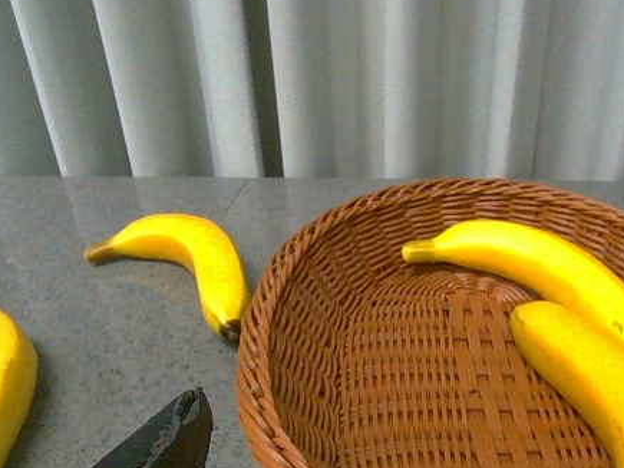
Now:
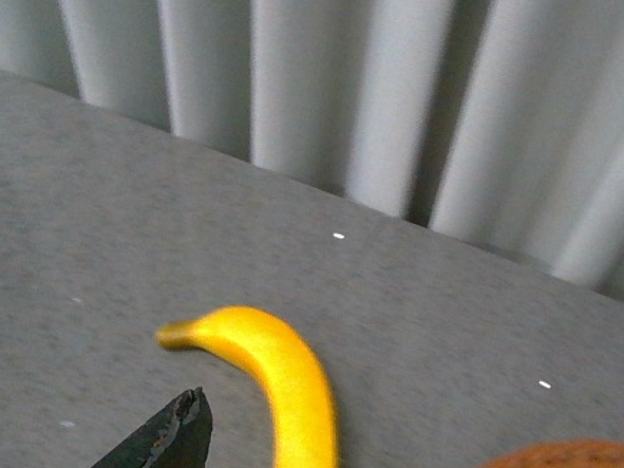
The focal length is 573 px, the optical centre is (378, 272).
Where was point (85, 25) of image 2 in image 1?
out of view
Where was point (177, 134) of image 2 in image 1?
[65, 174]
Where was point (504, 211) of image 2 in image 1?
[335, 150]
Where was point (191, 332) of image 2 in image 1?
[112, 243]
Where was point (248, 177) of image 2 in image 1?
[133, 182]
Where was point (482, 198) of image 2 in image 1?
[314, 140]
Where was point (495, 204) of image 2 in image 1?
[326, 144]
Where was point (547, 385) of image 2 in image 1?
hidden
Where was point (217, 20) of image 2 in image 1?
[77, 70]
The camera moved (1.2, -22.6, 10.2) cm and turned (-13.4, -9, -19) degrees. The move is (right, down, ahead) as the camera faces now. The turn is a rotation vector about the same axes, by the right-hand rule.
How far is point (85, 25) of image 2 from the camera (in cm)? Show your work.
Match in image 1: out of view, so can't triangulate
Estimated depth: about 50.1 cm
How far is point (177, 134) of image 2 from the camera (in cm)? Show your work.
Match in image 1: (65, 174)
Lens distortion: small
Corrected for the turn = (65, 174) rotated by (13.4, 9, 19) degrees = (221, -46)
Parallax in y = -46 - 134 = -180 px
Pixels from centre = -46 - 272 = -318 px
Depth = (focal length * move down - pixels from centre * move ahead) / parallax = (573 * (-22.6) - (-318) * 10.2) / (-180) = (-12949.8 - (-3243.6)) / (-180) = -9706.2 / (-180) = 53.9 cm
